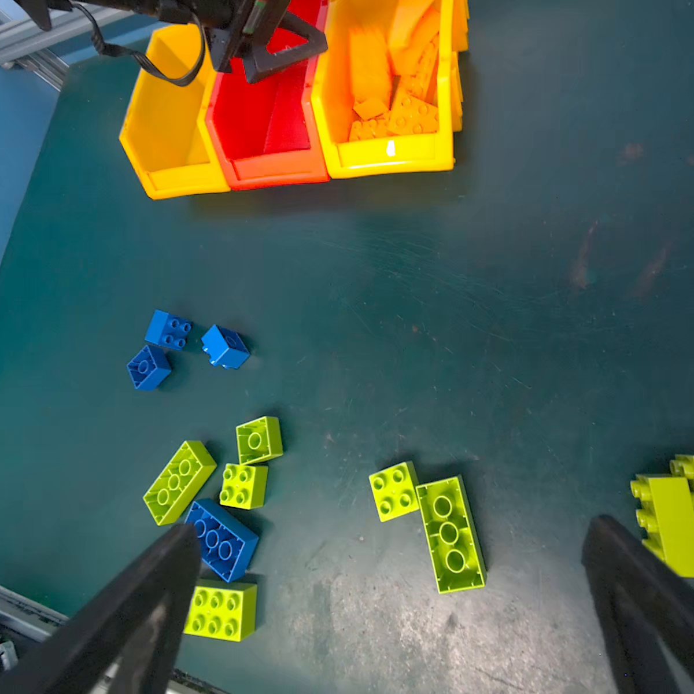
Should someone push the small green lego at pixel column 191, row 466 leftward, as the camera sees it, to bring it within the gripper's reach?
No

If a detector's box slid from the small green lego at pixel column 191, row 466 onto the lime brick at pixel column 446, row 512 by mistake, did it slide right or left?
Right

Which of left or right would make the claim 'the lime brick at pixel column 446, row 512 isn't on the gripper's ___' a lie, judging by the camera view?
Right

